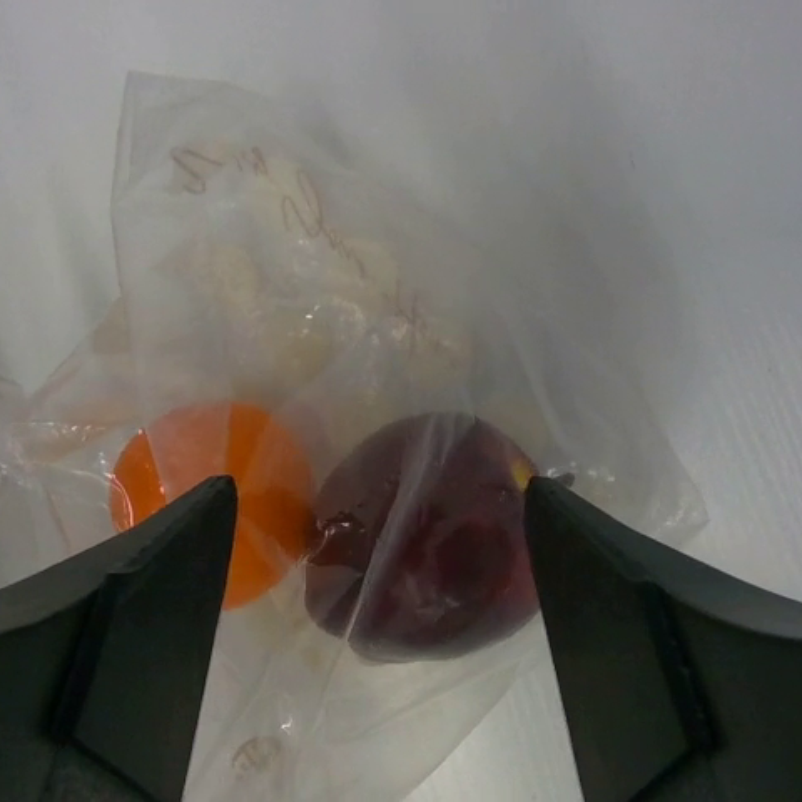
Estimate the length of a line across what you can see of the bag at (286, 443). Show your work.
Physical size ≈ 24.6 cm
Endpoints: (117, 259), (507, 684)
Size in pixels = √((507 - 117)² + (684 - 259)²) = 577 px
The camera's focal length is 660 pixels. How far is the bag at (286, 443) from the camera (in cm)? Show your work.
Distance = focal length · physical size / size in pixels = 660 · 24.6 / 577 = 28.1 cm
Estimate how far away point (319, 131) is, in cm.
26.5
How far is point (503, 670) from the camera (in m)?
0.255
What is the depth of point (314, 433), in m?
0.255
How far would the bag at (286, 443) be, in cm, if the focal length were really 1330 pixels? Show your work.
Distance = focal length · physical size / size in pixels = 1330 · 24.6 / 577 = 56.7 cm
